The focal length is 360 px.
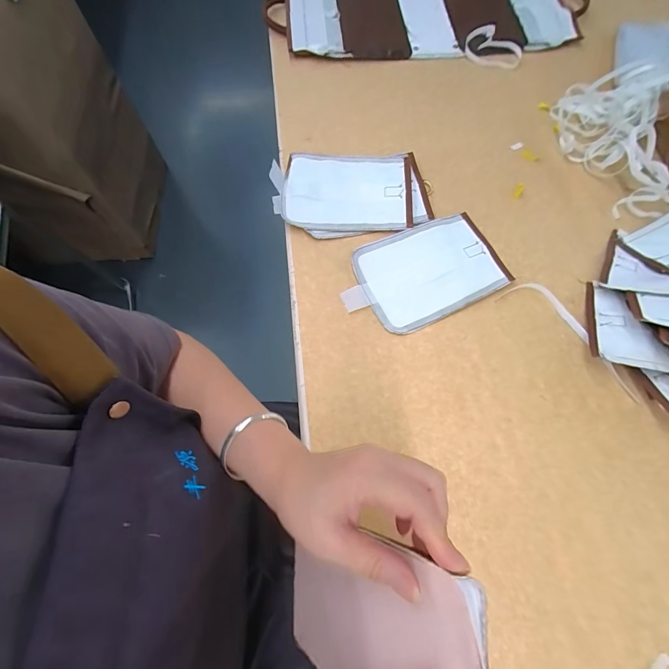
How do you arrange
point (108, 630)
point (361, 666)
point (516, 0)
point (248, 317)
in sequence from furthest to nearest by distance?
point (248, 317) > point (516, 0) > point (361, 666) > point (108, 630)

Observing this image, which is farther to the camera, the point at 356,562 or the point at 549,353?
the point at 549,353

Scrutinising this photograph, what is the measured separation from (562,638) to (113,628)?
38.3cm

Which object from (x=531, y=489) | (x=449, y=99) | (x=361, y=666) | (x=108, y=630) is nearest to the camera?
(x=108, y=630)

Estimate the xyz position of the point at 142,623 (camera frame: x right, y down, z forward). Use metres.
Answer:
(-0.098, 0.147, 0.182)

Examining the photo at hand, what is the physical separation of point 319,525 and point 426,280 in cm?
32.7

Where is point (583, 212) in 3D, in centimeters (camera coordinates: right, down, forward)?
(35.1, -17.2, 50.2)

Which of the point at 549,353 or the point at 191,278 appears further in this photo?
the point at 191,278

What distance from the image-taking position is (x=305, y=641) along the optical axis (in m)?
0.29

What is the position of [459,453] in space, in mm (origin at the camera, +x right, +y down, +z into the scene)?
(137, 130, 390)

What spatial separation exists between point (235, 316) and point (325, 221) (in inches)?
54.42

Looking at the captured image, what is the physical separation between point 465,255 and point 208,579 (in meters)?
0.44

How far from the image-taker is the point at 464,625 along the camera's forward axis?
0.613ft

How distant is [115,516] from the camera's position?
0.19 metres

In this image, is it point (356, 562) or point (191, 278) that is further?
point (191, 278)

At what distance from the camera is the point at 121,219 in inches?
44.80

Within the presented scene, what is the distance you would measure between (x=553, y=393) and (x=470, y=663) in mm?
313

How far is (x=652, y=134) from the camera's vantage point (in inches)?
20.36

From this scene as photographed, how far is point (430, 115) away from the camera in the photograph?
56.4 centimetres

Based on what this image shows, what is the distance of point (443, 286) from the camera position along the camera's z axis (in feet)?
1.49

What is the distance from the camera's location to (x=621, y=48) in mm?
589

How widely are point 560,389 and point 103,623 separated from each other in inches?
17.86

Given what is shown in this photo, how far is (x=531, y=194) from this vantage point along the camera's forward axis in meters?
0.51
